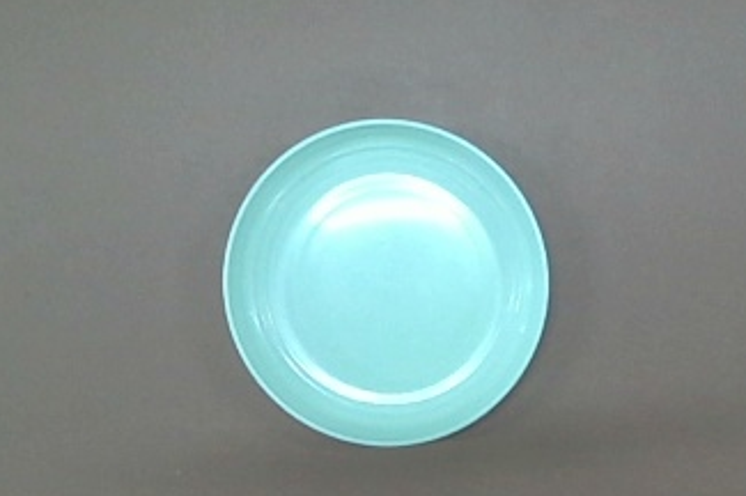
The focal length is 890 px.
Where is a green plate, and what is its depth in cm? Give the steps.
Pixel: (386, 253)
Endpoints: (223, 282), (547, 282)
Apparent size = 547 - 223 = 324 px
Actual size ≈ 19.6 cm
Depth = focal length * actual size / apparent size = 890 * 19.6 / 324 = 53.8 cm
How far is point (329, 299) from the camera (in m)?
0.556
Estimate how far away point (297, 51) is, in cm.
54.4
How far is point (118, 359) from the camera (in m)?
0.569
